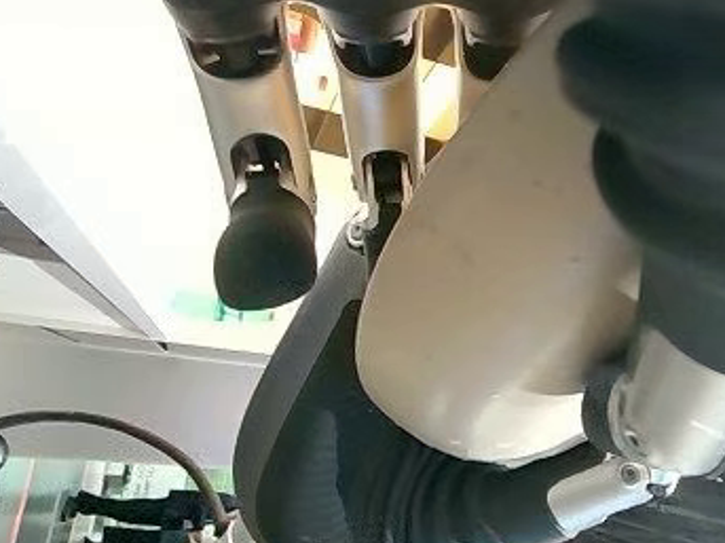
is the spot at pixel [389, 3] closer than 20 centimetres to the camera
yes
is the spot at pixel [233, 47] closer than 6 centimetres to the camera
no
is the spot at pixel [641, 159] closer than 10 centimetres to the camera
yes
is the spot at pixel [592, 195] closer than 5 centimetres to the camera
no
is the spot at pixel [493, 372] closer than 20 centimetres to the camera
yes
